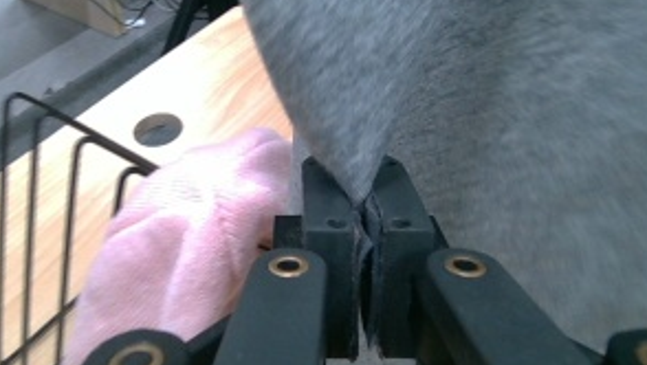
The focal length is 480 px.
The distance between the lens and the pink cloth located at (188, 238) is 6.0 inches.
The distance between the lens and the surface at (232, 166) is 6.6 inches.
The distance between the lens and the grey cloth located at (496, 64) is 4.5 inches.
The distance between the lens and the surface at (1, 223) is 10.3 inches.
The distance between the lens and the surface at (16, 275) is 14.1 inches.
The distance between the lens and the surface at (47, 258) is 14.6 inches.
Measured from the camera, the closer of the surface at (469, 183) and the surface at (91, 300) is the surface at (469, 183).
By my estimate, the surface at (478, 282) is 2.7 inches from the camera.
